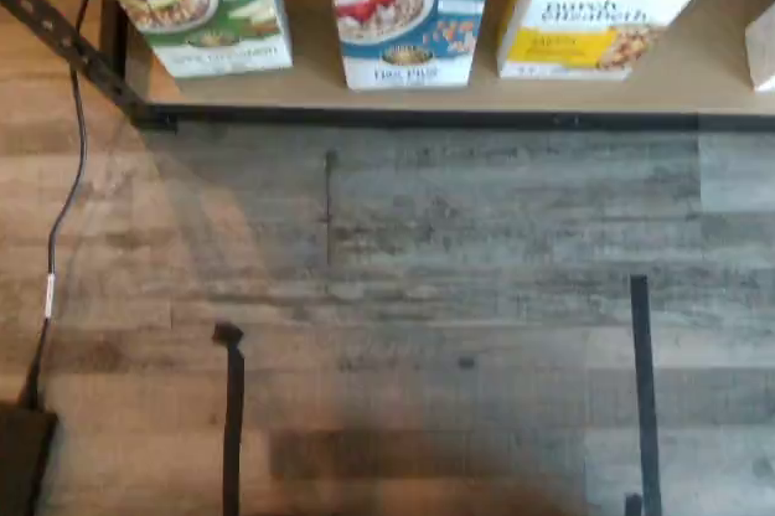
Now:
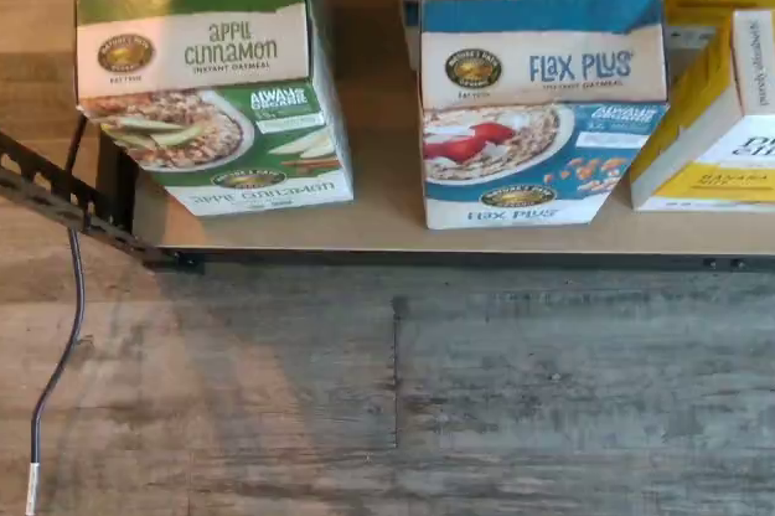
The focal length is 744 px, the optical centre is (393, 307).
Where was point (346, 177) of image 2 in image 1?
[285, 43]
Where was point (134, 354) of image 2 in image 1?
[125, 195]
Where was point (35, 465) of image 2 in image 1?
[52, 277]
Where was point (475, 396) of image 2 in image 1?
[387, 227]
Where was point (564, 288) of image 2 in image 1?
[455, 146]
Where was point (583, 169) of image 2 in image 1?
[447, 31]
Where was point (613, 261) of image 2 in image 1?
[487, 120]
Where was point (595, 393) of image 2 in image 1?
[475, 224]
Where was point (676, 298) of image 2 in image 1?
[536, 152]
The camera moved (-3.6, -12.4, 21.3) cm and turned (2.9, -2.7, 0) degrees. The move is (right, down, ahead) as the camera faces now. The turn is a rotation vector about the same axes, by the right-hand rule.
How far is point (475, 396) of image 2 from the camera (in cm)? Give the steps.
In image 1: (387, 227)
Lens distortion: small
Corrected for the turn = (387, 227) rotated by (-2.9, 2.7, 0) degrees = (422, 265)
Shift in y = 265 - 396 = -131 px
Pixels from centre = 265 - 307 = -42 px
Depth = (focal length * move down - pixels from centre * move ahead) / shift = (744 * (-12.4) - (-42) * 21.3) / (-131) = (-9225.6 - (-894.6)) / (-131) = -8331 / (-131) = 63.6 cm
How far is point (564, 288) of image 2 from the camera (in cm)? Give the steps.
In image 1: (455, 146)
Lens distortion: small
Corrected for the turn = (455, 146) rotated by (-2.9, 2.7, 0) degrees = (490, 184)
Shift in y = 184 - 288 = -104 px
Pixels from centre = 184 - 307 = -123 px
Depth = (focal length * move down - pixels from centre * move ahead) / shift = (744 * (-12.4) - (-123) * 21.3) / (-104) = (-9225.6 - (-2619.9)) / (-104) = -6605.7 / (-104) = 63.5 cm
